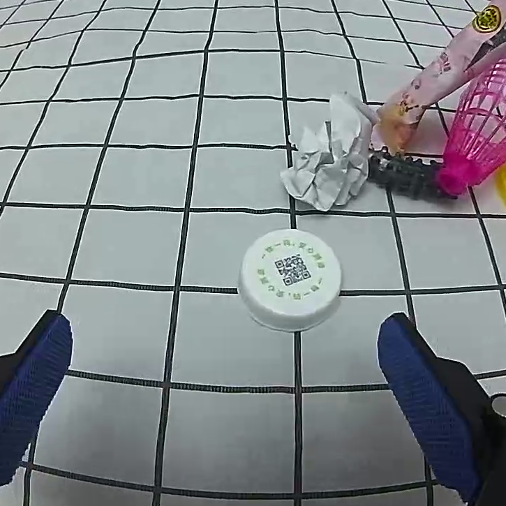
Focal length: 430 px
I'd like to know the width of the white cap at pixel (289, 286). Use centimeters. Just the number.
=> 3.7
